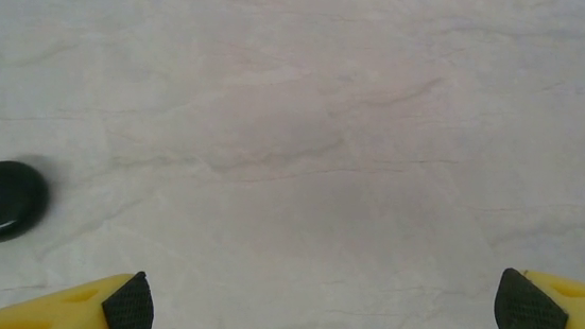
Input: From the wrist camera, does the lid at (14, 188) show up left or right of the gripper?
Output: left
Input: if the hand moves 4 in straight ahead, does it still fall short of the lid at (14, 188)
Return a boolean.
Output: True
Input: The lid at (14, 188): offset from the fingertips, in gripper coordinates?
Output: 7.2 in to the left, 2.5 in down, 5.4 in forward
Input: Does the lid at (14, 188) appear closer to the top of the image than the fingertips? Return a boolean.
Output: True
